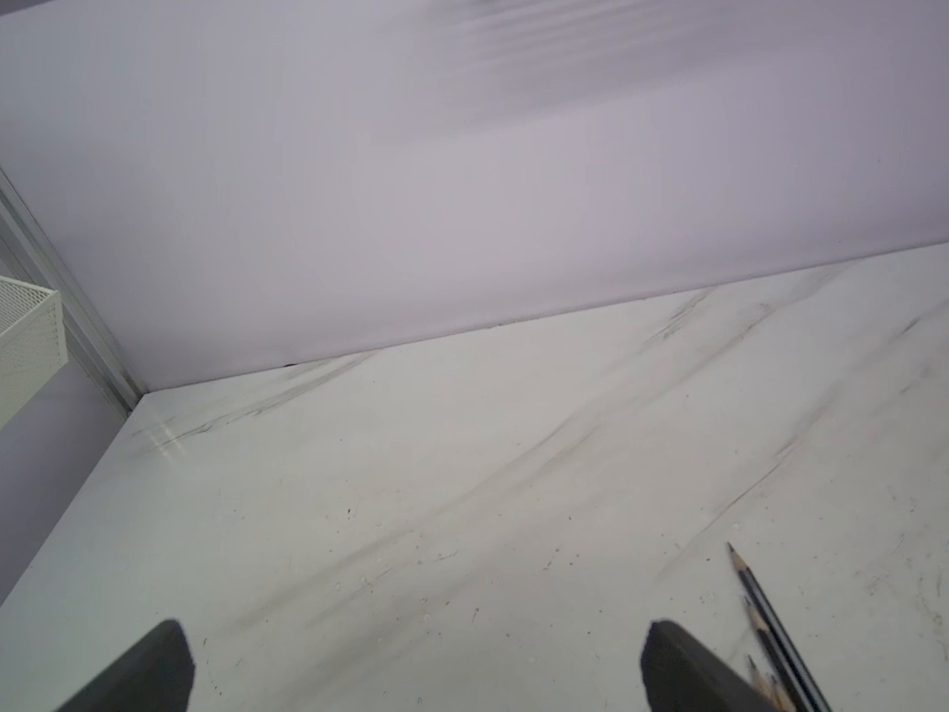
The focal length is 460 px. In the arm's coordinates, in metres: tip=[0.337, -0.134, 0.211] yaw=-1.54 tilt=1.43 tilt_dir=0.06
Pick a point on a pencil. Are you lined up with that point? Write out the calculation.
Pencil: pixel (810, 701)
Where the gripper would land if lowered straight down: below the image
Error right in the image: about 0.161 m
Error up in the image: about 0.052 m
Image right, in the arm's axes = (cos(yaw), sin(yaw)) = (cos(-1.54), sin(-1.54)) = (0.031, -1.000)
Image up, in the arm's axes = (-sin(yaw), cos(yaw)) = (1.000, 0.031)
Move = error right * image right + error up * image up = 0.161 * (0.031, -1.000) + 0.052 * (1.000, 0.031) = (0.057, -0.159) m
Goal = tip + move = (0.337, -0.134) + (0.057, -0.159) = (0.394, -0.293) m
Length of the move = sqrt(0.057^2 + (-0.159)^2) = 0.169 m
Lined up (within 0.02 m)? 0.169 >= 0.02, so no
